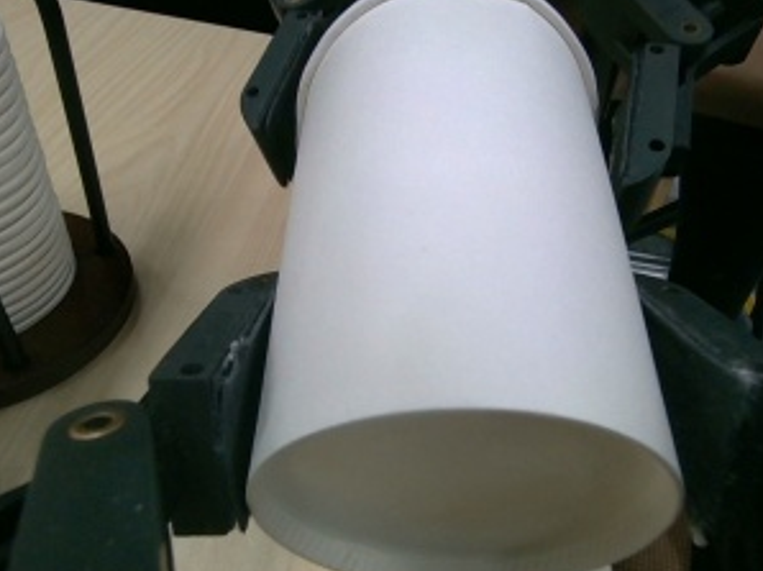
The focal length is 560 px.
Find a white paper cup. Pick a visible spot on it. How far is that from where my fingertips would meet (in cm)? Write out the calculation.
Where the fingertips would meet: pixel (442, 313), depth ≈ 11.4 cm
White paper cup: pixel (464, 459), depth ≈ 6.1 cm
Forward = object depth − fingertip depth = 6.1 − 11.4 = -5.3 cm
Right of the fingertips ≈ -0.2 cm
Down from the fingertips ≈ 1.3 cm
Distance = √(forward² + right² + down²) = √((-5.3)² + (-0.2)² + 1.3²) = 5.5 cm
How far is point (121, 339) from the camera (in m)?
0.227
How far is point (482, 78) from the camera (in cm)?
8.2
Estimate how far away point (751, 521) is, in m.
0.067
